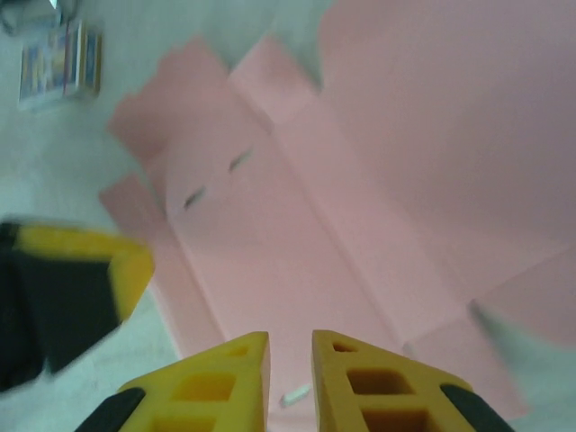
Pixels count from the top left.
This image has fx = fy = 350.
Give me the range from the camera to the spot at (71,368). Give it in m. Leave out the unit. 0.294
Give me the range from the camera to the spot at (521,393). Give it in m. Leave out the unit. 0.163
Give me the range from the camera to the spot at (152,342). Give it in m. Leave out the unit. 0.260
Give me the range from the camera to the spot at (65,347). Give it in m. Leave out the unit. 0.155
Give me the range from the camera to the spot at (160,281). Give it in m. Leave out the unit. 0.261
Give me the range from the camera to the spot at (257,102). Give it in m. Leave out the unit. 0.238
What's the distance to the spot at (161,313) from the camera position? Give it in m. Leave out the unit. 0.258
